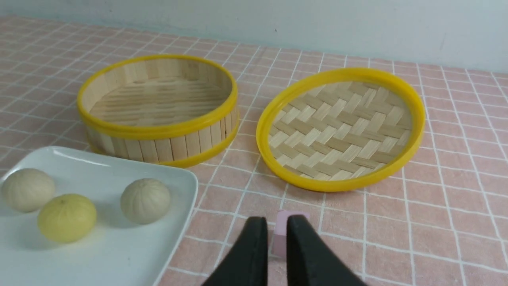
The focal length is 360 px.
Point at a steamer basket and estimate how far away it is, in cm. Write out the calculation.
Location: (157, 109)
Edge pixels: (78, 95), (239, 119)
Apparent span = sqrt((239 - 78)**2 + (119 - 95)**2) = 163 px
Actual span ~ 22.6 cm
Distance from the camera = focal length * actual span / apparent span = 360 * 22.6 / 163 = 49.9 cm
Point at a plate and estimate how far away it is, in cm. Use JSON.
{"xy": [120, 256], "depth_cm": 36.5}
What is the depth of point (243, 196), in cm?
43.9
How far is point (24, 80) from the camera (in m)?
0.681
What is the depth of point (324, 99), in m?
0.552
